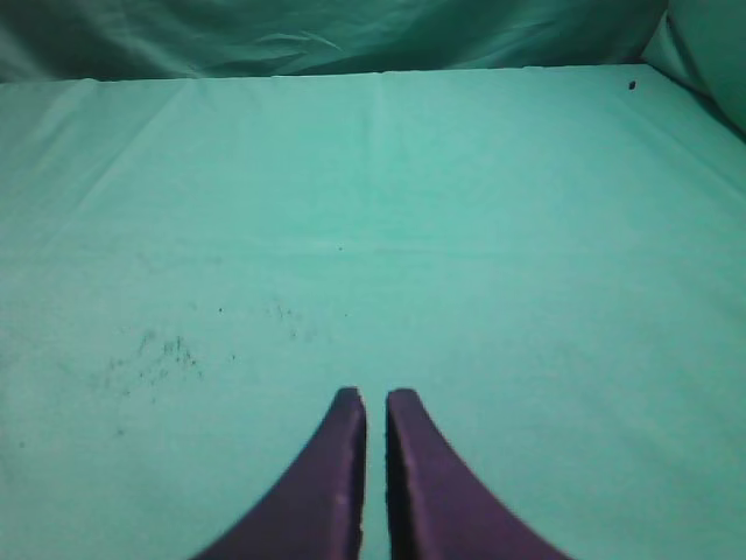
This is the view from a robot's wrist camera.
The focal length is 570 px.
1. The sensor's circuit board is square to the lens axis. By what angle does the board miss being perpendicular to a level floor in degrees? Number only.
39
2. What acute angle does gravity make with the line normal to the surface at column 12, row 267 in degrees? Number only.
0
